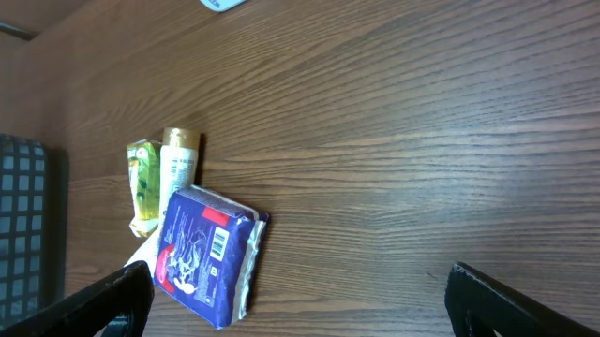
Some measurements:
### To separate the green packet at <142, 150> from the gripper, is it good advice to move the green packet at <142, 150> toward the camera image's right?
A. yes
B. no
B

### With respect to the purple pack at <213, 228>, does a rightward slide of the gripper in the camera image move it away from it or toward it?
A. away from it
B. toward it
A

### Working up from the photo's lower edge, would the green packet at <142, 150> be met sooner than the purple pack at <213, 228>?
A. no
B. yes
A

